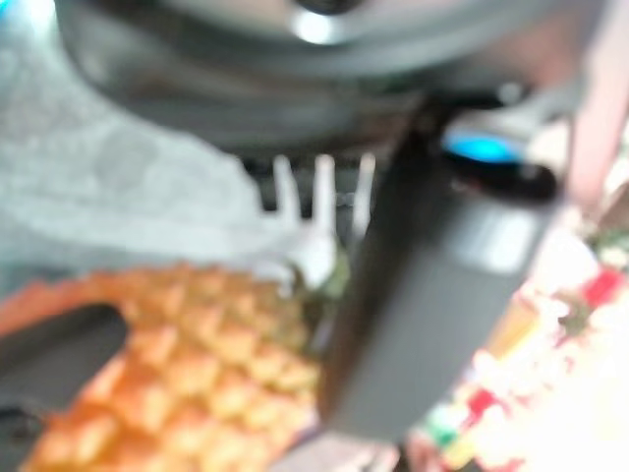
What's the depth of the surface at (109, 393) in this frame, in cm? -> ~8.8 cm.
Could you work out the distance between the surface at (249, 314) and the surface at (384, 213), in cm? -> ~7.0 cm.
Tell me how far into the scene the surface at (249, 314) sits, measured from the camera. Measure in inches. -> ~4.9 in.
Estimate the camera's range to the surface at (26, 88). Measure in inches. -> ~13.5 in.
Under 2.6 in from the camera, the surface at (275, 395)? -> No.
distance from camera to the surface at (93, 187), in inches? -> ~18.0 in.
